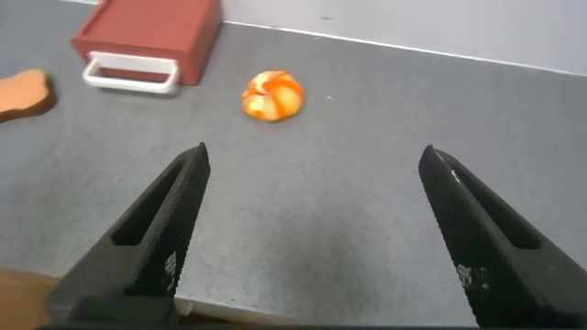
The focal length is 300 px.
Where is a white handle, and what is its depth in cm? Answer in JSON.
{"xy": [105, 60], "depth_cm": 50.8}
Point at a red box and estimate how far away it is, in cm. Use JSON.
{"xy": [166, 28], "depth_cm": 51.8}
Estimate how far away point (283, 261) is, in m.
0.39
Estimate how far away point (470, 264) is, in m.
0.09
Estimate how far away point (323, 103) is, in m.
0.54
